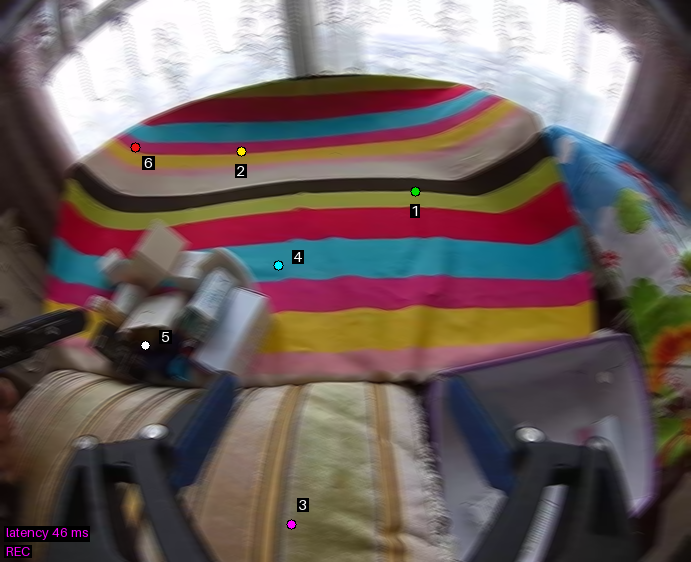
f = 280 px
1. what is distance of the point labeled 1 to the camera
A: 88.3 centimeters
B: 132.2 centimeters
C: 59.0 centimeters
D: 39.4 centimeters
D
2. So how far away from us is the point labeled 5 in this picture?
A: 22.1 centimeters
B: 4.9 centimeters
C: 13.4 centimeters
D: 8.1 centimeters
A
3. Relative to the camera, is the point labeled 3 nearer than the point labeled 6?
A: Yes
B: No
A
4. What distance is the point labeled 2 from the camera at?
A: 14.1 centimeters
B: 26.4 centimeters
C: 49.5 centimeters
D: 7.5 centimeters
C
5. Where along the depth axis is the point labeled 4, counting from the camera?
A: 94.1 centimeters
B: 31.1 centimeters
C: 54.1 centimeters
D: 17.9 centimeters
B
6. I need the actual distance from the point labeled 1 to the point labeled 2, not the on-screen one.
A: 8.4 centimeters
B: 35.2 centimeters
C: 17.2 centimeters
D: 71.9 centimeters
B
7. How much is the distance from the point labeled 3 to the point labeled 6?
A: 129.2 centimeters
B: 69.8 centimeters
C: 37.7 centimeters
B
